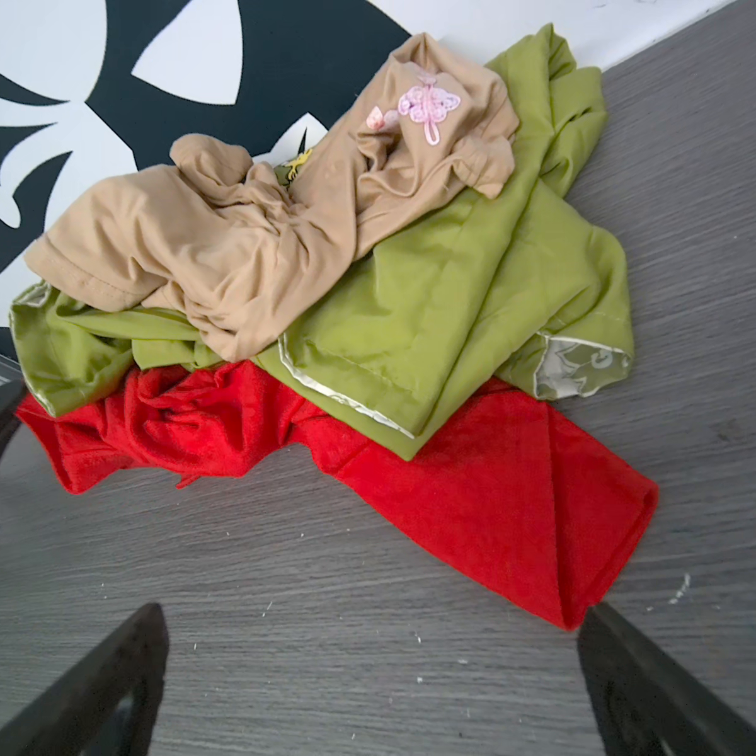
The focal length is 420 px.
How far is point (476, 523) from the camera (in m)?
0.192
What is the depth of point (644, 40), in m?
0.301
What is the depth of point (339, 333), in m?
0.228
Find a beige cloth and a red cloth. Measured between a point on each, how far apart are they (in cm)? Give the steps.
Beige cloth: pixel (191, 234), depth ≈ 26.0 cm
Red cloth: pixel (515, 497), depth ≈ 18.8 cm
Offset across the image ≈ 21.9 cm
Depth offset = 26.0 - 18.8 = 7.2 cm
Total distance = sqrt(offset across the image^2 + depth offset^2) = sqrt(21.9^2 + 7.2^2) = 23.1 cm
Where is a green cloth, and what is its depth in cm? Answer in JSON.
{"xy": [494, 290], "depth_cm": 20.9}
